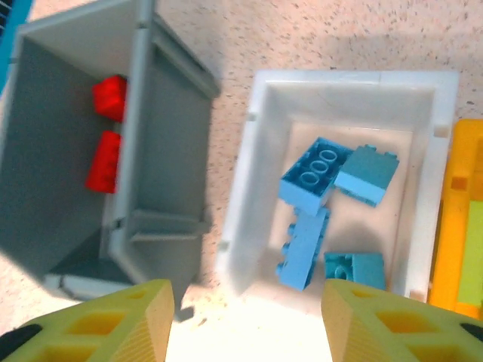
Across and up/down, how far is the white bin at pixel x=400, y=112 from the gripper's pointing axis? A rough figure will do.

10 centimetres right, 3 centimetres up

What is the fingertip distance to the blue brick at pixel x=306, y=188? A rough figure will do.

13 centimetres

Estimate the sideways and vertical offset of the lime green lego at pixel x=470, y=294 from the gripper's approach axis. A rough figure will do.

13 centimetres right, 6 centimetres down

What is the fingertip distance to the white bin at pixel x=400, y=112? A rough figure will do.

17 centimetres

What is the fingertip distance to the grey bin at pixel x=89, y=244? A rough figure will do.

28 centimetres

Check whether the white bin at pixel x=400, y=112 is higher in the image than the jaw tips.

yes

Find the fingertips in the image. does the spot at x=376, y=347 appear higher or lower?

lower

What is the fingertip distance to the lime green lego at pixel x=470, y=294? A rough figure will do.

16 centimetres

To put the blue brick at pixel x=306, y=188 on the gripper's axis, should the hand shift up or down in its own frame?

down

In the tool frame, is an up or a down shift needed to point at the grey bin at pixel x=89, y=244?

down

